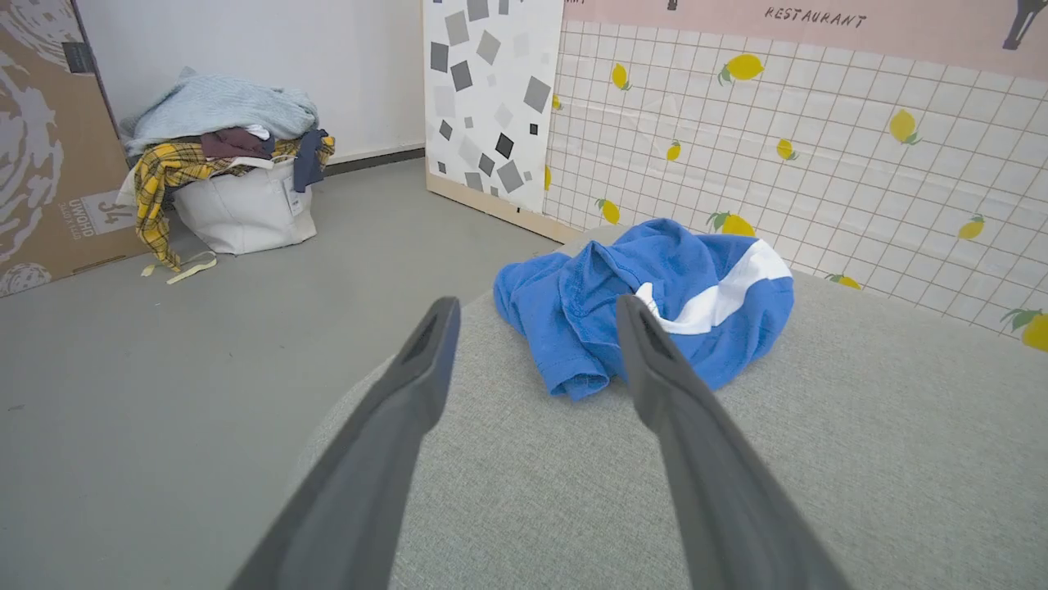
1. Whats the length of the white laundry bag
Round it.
34 centimetres
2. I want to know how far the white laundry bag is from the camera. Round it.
103 centimetres
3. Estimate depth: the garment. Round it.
32 centimetres
